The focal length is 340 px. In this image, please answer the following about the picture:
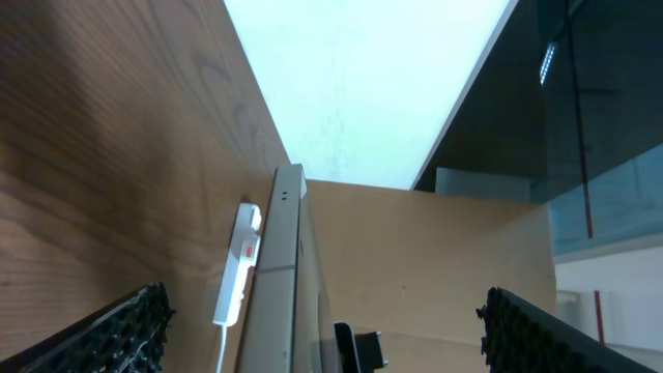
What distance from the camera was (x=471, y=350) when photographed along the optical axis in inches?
34.87

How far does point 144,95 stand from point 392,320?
0.835 metres

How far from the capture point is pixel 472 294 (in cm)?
92.9

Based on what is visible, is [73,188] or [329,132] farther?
[329,132]

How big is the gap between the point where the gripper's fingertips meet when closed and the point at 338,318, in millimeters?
906

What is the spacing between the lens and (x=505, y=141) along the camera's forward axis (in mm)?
1010

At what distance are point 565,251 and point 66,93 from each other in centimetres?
236.4

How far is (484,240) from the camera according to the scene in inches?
38.26

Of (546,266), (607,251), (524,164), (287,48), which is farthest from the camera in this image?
(607,251)

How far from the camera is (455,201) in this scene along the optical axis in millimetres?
1022

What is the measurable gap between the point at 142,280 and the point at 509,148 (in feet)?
3.255

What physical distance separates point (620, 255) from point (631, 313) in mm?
1048

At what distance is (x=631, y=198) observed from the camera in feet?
8.390

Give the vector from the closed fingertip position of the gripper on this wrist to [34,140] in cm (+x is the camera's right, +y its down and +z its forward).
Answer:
(-19.3, -6.4, 12.1)

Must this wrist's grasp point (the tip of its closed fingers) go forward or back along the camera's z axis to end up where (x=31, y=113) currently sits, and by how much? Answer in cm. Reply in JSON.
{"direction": "forward", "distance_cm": 11.7}

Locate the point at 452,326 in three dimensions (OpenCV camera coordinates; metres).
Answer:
(0.320, 0.380, 0.909)

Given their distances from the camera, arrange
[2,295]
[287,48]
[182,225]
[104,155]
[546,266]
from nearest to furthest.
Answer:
[2,295] → [104,155] → [182,225] → [287,48] → [546,266]

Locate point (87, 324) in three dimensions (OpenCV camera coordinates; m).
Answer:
(-0.051, 0.029, 0.069)

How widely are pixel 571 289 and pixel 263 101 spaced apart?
9.226 ft

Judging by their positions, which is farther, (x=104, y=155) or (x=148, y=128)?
(x=148, y=128)

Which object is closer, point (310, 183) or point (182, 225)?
point (182, 225)

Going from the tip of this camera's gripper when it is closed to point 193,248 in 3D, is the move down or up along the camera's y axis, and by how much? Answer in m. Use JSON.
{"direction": "down", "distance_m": 0.051}

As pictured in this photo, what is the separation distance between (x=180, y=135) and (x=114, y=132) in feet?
0.350

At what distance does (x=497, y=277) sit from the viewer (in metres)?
0.936

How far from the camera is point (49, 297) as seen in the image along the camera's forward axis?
0.796ft

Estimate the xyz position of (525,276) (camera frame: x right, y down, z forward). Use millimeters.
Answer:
(532, 249, 929)

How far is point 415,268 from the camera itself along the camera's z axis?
3.170ft
